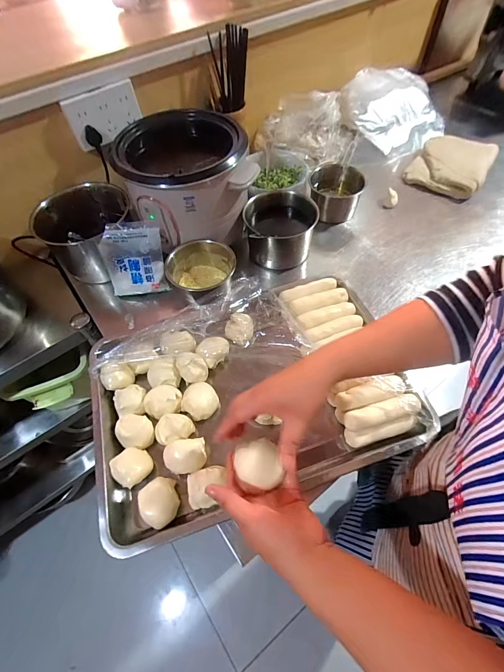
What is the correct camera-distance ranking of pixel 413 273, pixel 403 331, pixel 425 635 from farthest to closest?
pixel 413 273 > pixel 403 331 > pixel 425 635

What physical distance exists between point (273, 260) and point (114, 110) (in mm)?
451

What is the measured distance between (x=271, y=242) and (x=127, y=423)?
42.0 cm

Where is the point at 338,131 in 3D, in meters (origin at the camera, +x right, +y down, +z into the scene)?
(0.248, -0.585, 0.902)

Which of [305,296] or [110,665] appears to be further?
[110,665]

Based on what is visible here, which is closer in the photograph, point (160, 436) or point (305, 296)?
point (160, 436)

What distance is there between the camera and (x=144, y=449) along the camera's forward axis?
486 millimetres

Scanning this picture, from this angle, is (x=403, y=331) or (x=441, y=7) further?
(x=441, y=7)

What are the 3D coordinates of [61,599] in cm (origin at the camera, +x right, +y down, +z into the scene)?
(-63.9, 88.6, 106.0)

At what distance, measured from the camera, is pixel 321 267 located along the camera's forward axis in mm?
703

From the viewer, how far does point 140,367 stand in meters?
0.553

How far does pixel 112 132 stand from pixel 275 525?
0.788 metres

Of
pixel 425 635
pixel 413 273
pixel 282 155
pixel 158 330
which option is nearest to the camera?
pixel 425 635

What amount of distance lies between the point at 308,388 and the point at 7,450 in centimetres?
93.4

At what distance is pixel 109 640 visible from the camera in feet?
3.341

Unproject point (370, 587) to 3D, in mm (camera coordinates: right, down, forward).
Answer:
(102, 216, 270)

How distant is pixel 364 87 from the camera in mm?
961

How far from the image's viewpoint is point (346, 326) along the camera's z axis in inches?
21.59

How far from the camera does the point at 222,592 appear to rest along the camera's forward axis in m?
1.085

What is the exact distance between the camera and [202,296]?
588 millimetres

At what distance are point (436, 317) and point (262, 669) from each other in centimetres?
121.6

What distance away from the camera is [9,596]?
1.055 meters

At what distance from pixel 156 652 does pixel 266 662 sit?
0.353m
